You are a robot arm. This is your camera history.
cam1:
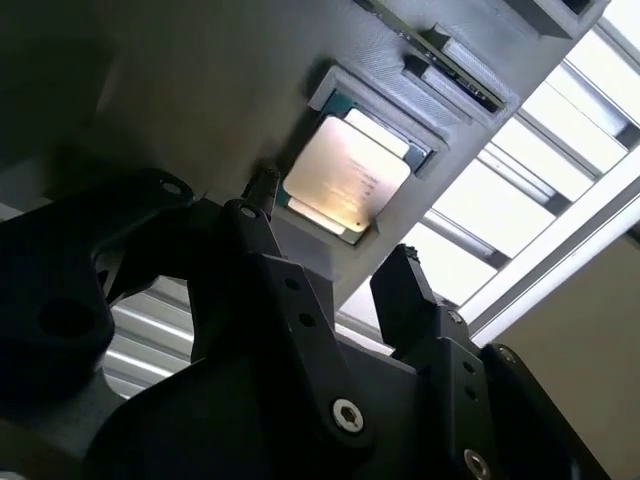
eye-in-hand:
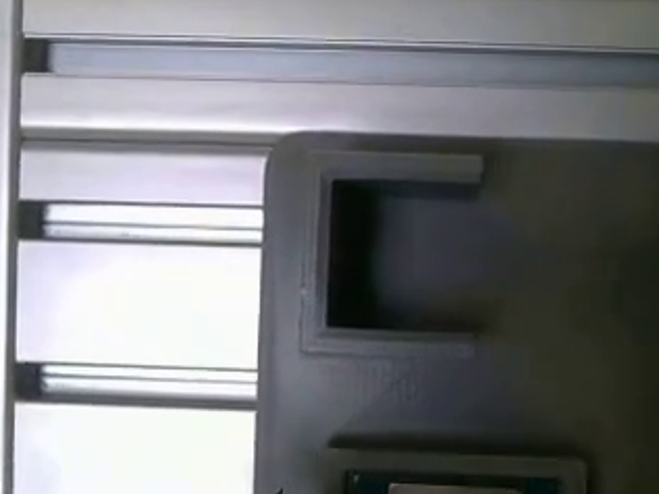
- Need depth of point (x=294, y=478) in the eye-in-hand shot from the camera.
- about 19.0 centimetres
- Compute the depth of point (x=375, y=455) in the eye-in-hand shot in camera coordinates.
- about 17.9 centimetres
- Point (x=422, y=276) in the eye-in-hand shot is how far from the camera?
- about 18.9 centimetres
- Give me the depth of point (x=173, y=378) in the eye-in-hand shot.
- about 20.3 centimetres
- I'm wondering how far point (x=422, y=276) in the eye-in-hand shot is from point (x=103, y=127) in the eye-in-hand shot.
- about 8.6 centimetres
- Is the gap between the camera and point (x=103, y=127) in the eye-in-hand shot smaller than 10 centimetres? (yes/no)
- no
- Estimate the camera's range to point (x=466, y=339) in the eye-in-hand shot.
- about 15.9 centimetres
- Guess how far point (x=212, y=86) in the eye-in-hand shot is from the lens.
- about 20.2 centimetres
